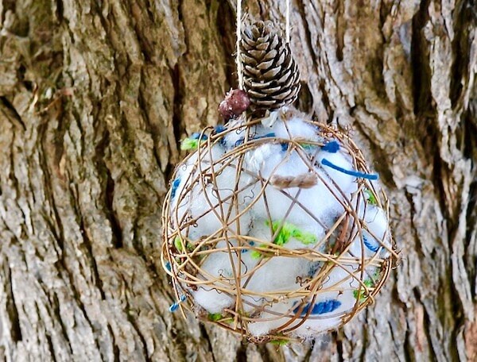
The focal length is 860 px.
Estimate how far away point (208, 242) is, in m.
0.384
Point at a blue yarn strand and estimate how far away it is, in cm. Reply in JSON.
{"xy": [349, 171], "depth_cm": 38.6}
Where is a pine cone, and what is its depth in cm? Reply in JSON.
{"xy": [268, 67], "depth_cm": 39.1}
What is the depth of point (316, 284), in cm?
37.9
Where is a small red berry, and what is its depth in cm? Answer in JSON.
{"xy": [234, 104], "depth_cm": 39.4}
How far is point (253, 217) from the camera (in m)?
0.391
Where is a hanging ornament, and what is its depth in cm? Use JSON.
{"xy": [274, 212], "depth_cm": 38.5}
